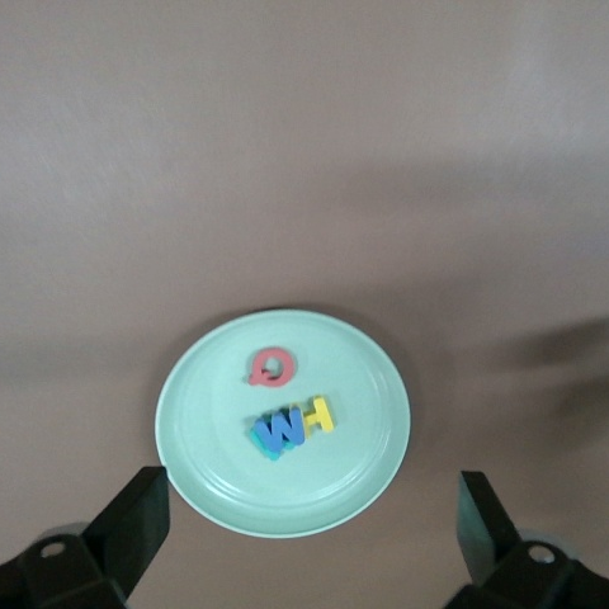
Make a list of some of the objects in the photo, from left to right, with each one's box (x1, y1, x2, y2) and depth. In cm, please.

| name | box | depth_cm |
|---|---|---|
| mint green plate | [156, 310, 410, 538] | 39.9 |
| blue letter W | [252, 406, 304, 458] | 39.5 |

